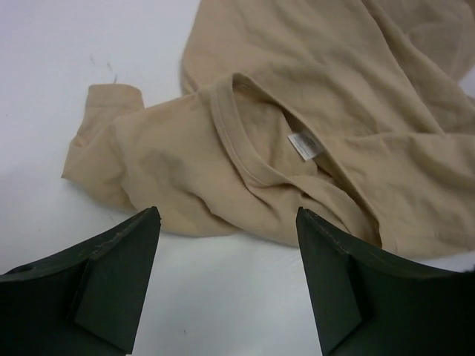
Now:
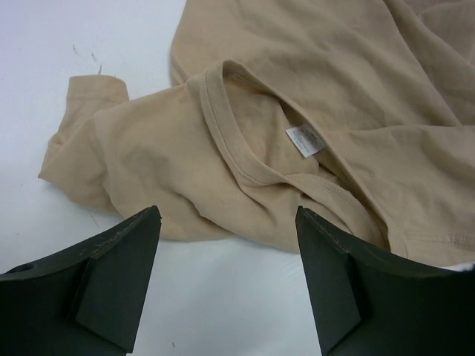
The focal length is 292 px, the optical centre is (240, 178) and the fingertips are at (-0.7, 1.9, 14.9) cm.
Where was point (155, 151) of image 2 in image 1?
[170, 154]
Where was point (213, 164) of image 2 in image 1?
[222, 166]
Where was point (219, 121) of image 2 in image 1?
[228, 127]
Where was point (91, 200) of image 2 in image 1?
[110, 199]
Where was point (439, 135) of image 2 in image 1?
[424, 142]
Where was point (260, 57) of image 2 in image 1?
[264, 69]
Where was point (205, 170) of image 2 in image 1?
[216, 171]
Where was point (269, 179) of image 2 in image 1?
[273, 180]
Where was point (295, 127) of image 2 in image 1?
[295, 133]
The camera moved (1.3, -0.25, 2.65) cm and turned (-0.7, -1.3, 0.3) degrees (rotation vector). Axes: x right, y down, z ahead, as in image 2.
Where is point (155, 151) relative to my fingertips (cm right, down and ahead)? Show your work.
Match in image 1: (170, 154)
Lens distortion: small
With the camera's turn undone = (170, 154) rotated by (0.7, 1.3, -0.3) degrees = (177, 151)
Parallax in x = 177 - 155 = 22 px
Pixels from centre = 177 - 240 = -63 px
Depth = (focal length · move right - pixels from centre · move ahead) / parallax = (292 · 1.3 - (-63) · 2.65) / 22 = (379.6 - (-166.95)) / 22 = 546.55 / 22 = 24.8 cm
Right of the camera = (x - centre x) · depth / focal length = (155 - 240) · 24.8 / 292 = -7.2 cm
Down from the camera = (y - centre y) · depth / focal length = (151 - 178) · 24.8 / 292 = -2.3 cm
From the fingertips = (right, down, depth) - fingertips = (-7.2, -2.3, 24.8) - (-0.7, 1.9, 14.9) = (-6.5, -4.2, 9.9) cm
Between the fingers? no
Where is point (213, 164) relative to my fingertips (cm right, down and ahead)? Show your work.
Match in image 1: (222, 166)
Lens distortion: small
With the camera's turn undone = (222, 166) rotated by (0.7, 1.3, -0.3) degrees = (229, 163)
Parallax in x = 229 - 213 = 16 px
Pixels from centre = 229 - 240 = -11 px
Depth = (focal length · move right - pixels from centre · move ahead) / parallax = (292 · 1.3 - (-11) · 2.65) / 16 = (379.6 - (-29.15)) / 16 = 408.75 / 16 = 25.5 cm
Right of the camera = (x - centre x) · depth / focal length = (213 - 240) · 25.5 / 292 = -2.4 cm
Down from the camera = (y - centre y) · depth / focal length = (164 - 178) · 25.5 / 292 = -1.2 cm
From the fingertips = (right, down, depth) - fingertips = (-2.4, -1.2, 25.5) - (-0.7, 1.9, 14.9) = (-1.7, -3.1, 10.6) cm
Between the fingers? no
